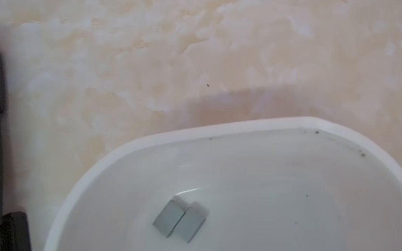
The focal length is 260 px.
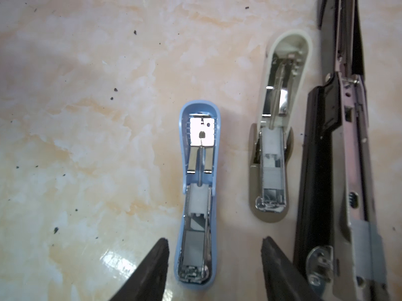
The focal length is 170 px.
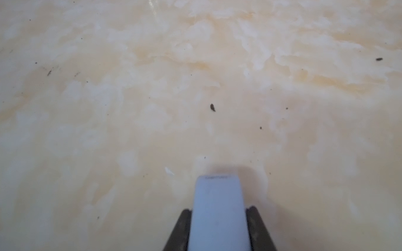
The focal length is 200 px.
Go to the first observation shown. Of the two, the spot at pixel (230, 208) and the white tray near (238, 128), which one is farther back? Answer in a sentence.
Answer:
That would be the spot at pixel (230, 208).
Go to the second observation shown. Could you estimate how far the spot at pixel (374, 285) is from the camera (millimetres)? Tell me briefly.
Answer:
Maybe 72 mm.
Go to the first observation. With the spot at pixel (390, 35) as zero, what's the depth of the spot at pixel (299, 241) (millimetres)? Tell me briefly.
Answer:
Estimated -36 mm.
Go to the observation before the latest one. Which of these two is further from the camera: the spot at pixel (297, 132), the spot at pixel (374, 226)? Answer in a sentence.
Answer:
The spot at pixel (297, 132) is further.
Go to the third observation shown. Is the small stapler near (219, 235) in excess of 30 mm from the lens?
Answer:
yes
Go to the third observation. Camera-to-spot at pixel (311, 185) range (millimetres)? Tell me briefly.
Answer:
About 106 mm.
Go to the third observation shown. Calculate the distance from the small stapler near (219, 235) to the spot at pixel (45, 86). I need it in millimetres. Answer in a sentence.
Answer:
They're about 179 mm apart.
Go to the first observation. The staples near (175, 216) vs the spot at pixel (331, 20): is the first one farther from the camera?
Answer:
no
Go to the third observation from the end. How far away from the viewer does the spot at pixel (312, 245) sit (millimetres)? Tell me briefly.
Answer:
Estimated at 154 mm.
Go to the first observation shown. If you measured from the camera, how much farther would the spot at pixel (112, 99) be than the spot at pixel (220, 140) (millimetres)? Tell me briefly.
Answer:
92 mm.
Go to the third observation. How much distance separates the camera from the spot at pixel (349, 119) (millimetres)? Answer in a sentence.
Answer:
It's roughly 120 mm from the lens.
